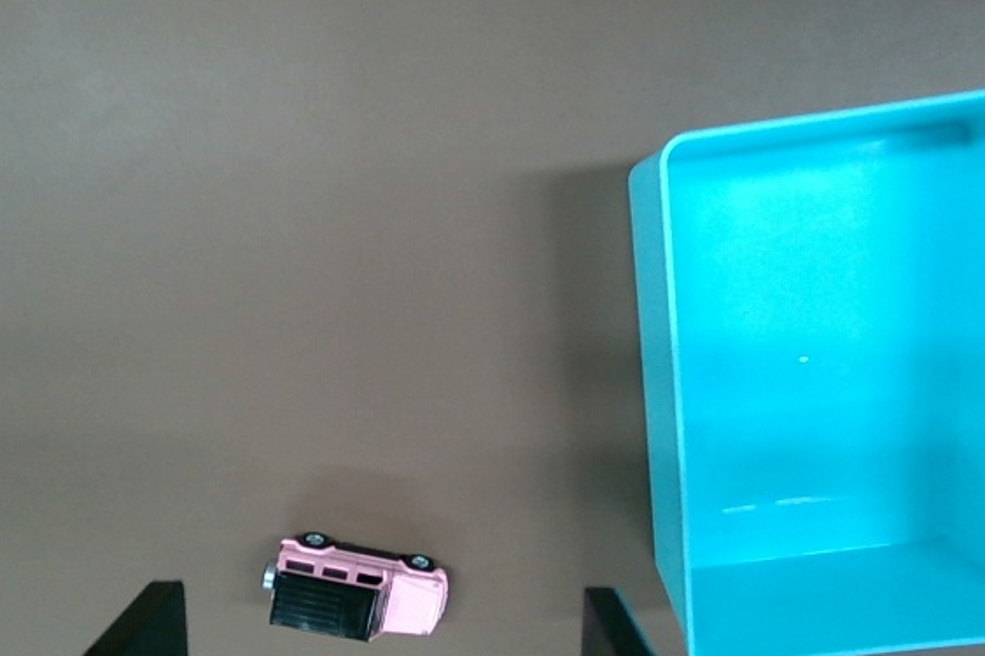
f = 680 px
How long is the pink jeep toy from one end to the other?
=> 12.9 cm
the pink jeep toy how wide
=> 6.0 cm
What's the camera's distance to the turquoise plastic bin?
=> 45.4 cm
